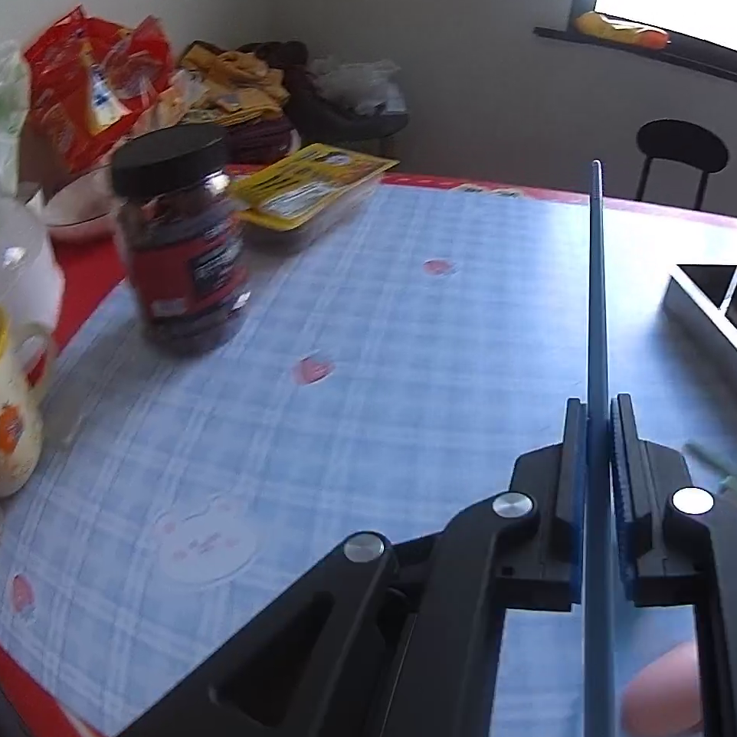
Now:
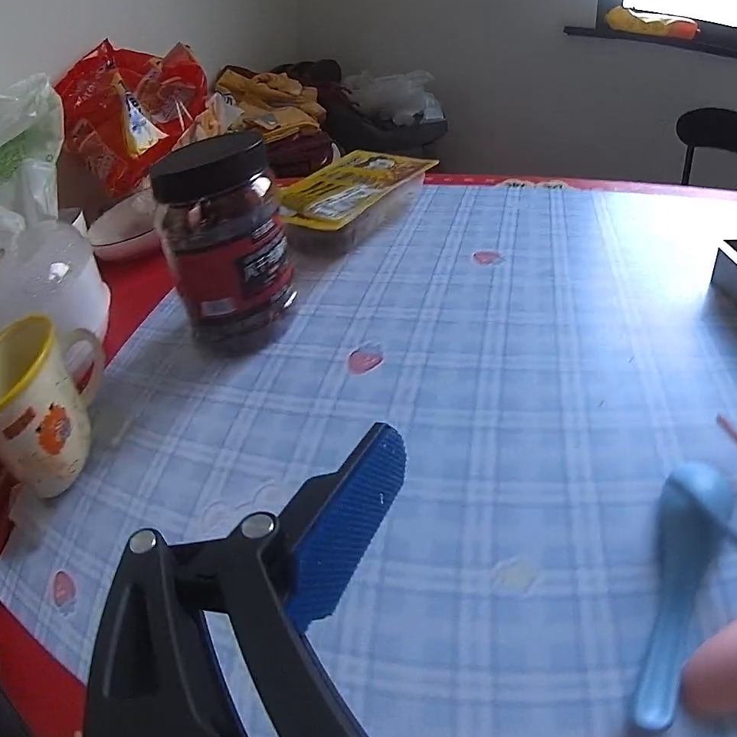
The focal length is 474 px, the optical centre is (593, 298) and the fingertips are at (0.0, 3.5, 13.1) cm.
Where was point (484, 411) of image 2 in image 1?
[431, 429]
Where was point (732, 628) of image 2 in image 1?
[670, 655]
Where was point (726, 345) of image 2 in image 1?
[672, 372]
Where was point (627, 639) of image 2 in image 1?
[570, 663]
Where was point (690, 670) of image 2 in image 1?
[631, 694]
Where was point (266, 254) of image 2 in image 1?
[218, 256]
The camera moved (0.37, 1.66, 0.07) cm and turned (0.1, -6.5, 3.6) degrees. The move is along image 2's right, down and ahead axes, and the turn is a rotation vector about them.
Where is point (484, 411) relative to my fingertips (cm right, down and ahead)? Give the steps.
Match in image 1: (431, 429)
Lens distortion: too large to triangulate
Depth ≈ 26.5 cm
Right of the camera ≈ -6.4 cm
Down from the camera ≈ 6.6 cm
Offset = (right, down, depth) - fingertips = (-6.4, 6.6, 26.5) - (0.0, 3.5, 13.1) = (-6.4, 3.1, 13.4) cm
Between the fingers? no
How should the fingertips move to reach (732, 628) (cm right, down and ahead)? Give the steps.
Match in image 1: (670, 655)
Lens distortion: too large to triangulate
Depth ≈ 15.3 cm
Right of the camera ≈ 5.7 cm
Down from the camera ≈ 13.6 cm
Offset = (right, down, depth) - fingertips = (5.7, 13.6, 15.3) - (0.0, 3.5, 13.1) = (5.7, 10.1, 2.2) cm
Between the fingers? no
